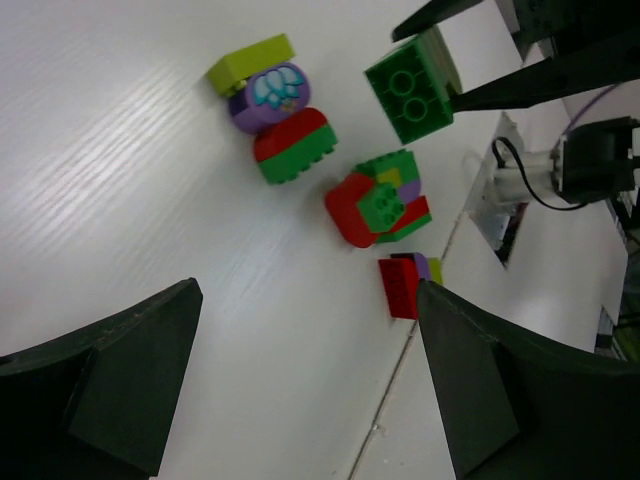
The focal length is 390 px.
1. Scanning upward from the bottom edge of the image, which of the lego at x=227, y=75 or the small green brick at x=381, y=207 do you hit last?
The lego
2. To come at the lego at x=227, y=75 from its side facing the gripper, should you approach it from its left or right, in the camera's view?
Right
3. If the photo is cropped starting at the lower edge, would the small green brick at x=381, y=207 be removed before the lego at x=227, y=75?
Yes
